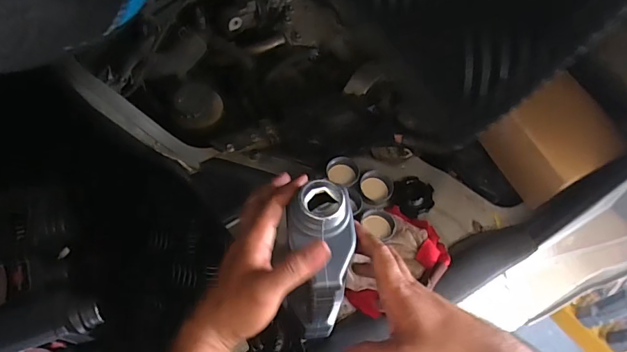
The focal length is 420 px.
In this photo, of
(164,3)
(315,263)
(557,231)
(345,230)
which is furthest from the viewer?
(164,3)

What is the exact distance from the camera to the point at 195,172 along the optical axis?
635 mm

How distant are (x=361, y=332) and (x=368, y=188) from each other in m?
0.218

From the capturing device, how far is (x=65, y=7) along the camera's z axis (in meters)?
0.140

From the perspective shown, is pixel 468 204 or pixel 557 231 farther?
pixel 468 204

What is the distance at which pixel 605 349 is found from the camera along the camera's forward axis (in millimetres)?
1126

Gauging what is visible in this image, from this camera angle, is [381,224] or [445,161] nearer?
[381,224]

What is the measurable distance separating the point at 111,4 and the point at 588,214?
0.581 metres

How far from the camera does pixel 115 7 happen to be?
0.173m

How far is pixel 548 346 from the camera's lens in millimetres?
1344

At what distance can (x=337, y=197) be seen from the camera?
15.06 inches

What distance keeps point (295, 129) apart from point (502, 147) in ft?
1.091

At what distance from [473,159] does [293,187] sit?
0.403 meters

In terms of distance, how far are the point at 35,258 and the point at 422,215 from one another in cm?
61.5

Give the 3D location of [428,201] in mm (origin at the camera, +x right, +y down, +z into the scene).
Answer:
(169, 38, 612)

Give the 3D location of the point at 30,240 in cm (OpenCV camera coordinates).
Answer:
(-45.6, 10.4, 67.1)

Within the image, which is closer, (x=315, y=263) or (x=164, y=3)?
(x=315, y=263)

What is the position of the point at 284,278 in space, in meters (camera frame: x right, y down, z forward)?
(-0.023, 0.079, 0.323)

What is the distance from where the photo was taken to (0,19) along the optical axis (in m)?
0.117

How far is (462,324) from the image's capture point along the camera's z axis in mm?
336

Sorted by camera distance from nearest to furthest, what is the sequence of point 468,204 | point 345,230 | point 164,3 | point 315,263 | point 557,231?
point 315,263
point 345,230
point 557,231
point 468,204
point 164,3

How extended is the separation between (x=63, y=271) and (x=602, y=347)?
4.296 ft

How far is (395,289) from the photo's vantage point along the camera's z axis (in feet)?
1.169
